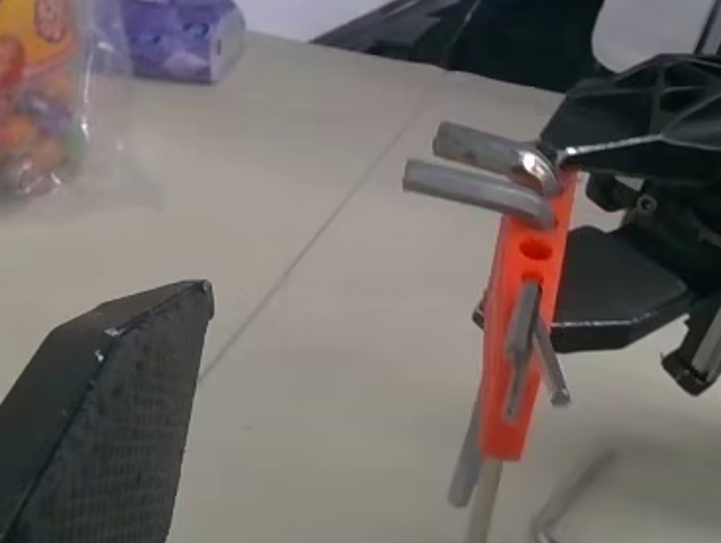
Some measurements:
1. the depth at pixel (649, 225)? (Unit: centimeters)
17.0
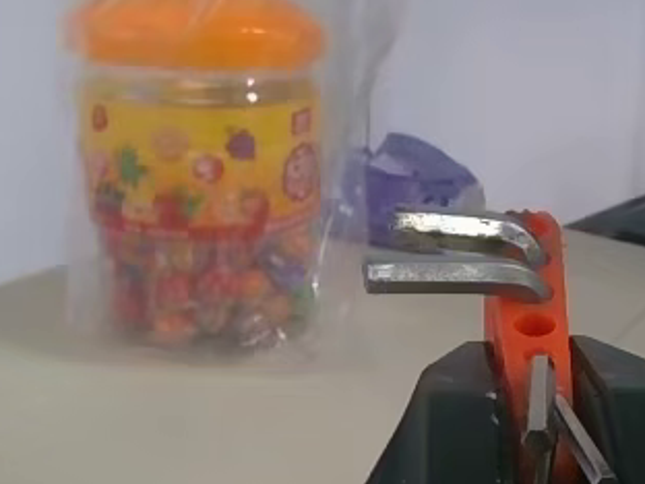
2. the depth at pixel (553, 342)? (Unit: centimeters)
8.2
